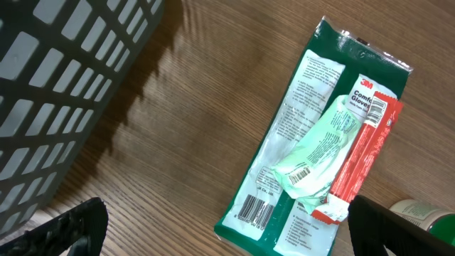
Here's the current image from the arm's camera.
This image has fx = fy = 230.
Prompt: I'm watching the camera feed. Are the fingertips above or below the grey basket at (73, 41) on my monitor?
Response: below

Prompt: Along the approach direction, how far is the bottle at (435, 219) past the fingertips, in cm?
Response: 9.9

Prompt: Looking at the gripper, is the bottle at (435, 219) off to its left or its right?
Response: right

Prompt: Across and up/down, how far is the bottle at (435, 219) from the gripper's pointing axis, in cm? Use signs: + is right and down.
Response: 21.2, 11.4

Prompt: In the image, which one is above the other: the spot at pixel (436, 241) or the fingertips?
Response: the fingertips

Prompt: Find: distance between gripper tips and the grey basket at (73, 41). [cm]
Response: 16.7

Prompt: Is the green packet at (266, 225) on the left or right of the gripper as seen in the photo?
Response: right

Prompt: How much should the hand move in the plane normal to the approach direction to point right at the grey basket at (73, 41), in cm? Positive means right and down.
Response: -11.4, -5.6

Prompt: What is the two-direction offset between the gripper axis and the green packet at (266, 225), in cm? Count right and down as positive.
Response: 4.4, 14.7

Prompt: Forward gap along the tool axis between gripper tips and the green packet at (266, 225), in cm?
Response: 12.1

